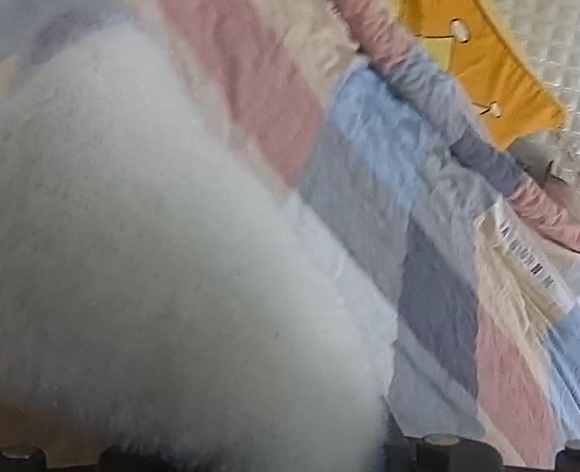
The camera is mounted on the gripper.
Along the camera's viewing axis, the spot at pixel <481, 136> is one hundred nine centimetres out.
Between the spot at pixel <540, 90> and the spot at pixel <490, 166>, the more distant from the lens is the spot at pixel <540, 90>.
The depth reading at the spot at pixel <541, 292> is one hundred six centimetres.
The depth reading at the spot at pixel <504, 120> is one hundred twenty-three centimetres.
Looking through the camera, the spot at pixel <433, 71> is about one hundred one centimetres away.
